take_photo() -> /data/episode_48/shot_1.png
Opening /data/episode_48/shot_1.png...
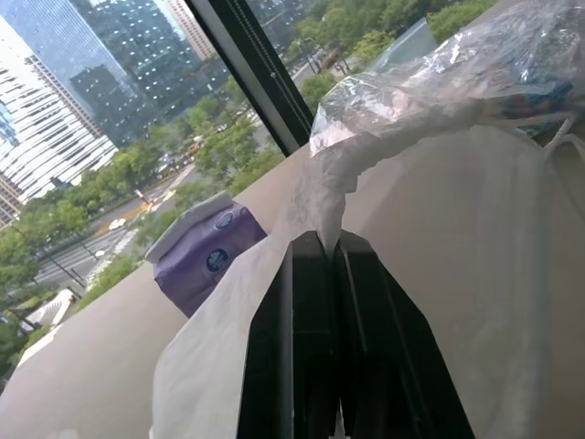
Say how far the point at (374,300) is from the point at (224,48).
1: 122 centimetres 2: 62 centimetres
1
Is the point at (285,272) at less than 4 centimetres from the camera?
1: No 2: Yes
1
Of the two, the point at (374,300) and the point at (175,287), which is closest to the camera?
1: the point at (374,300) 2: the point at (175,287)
1
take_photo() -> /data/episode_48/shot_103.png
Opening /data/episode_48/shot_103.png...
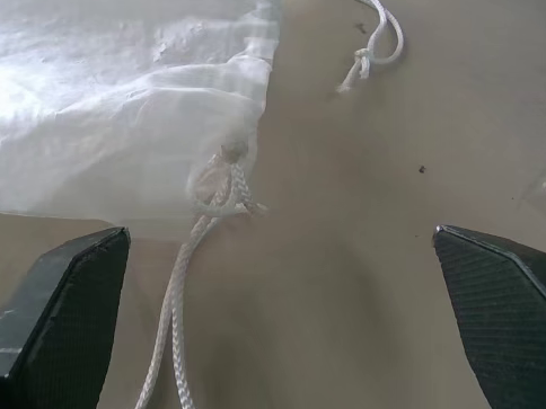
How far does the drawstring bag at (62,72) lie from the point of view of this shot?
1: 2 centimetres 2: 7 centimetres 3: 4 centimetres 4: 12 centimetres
4
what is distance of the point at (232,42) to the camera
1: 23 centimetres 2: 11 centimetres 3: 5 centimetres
2
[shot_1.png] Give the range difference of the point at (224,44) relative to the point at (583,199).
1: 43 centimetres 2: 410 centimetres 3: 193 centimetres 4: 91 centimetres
4
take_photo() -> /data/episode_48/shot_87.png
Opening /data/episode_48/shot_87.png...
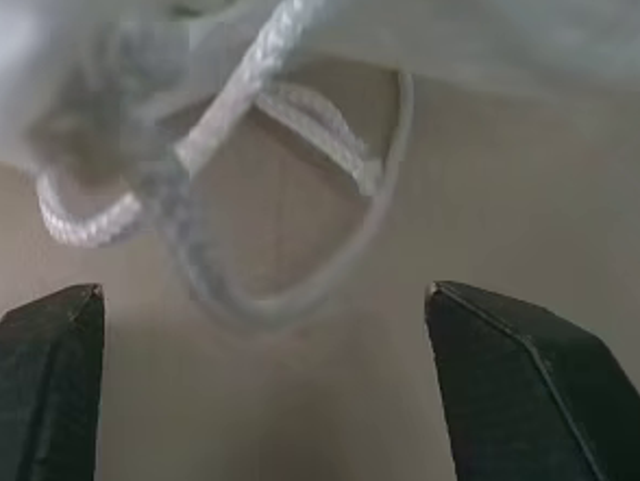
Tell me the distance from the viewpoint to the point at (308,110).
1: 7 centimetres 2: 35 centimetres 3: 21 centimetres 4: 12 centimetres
4
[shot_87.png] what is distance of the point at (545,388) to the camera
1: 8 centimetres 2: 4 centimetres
1
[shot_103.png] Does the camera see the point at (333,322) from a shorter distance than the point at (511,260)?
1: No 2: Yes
1
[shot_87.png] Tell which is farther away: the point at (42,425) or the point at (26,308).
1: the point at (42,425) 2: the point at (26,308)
2
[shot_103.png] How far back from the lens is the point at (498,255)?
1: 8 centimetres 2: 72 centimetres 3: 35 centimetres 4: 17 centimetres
1
